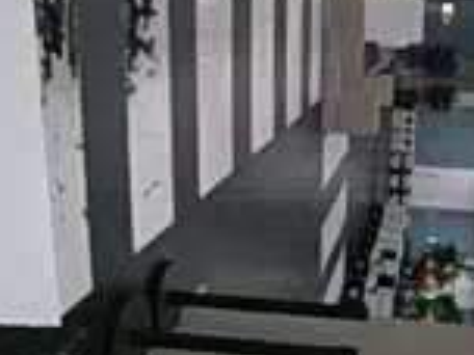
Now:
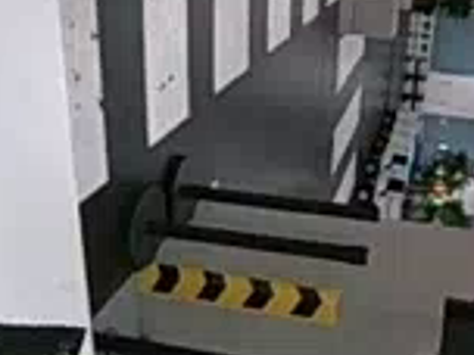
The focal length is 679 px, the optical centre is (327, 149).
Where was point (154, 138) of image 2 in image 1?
[139, 245]
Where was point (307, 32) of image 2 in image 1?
[291, 132]
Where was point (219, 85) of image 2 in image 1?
[205, 189]
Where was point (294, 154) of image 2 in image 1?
[282, 254]
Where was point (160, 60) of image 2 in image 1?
[145, 168]
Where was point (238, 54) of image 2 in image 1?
[223, 158]
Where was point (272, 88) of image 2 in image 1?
[259, 189]
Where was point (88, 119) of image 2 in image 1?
[72, 230]
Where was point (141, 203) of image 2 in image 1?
[125, 312]
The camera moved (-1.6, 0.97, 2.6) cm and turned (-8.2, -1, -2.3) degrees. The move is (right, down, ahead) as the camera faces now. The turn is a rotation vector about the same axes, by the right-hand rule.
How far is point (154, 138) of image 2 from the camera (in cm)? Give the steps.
Same point in image 1: (139, 245)
Lens distortion: small
Corrected for the turn = (139, 245) rotated by (8.2, 1, 2.3) degrees = (152, 140)
Disparity in x = 152 - 154 = -2 px, too small to triangulate
Depth ≈ 268.6 cm
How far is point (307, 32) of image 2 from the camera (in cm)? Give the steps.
Same point in image 1: (291, 132)
Lens distortion: small
Corrected for the turn = (291, 132) rotated by (8.2, 1, 2.3) degrees = (305, 33)
Disparity in x = 305 - 307 = -2 px, too small to triangulate
Depth ≈ 522.7 cm
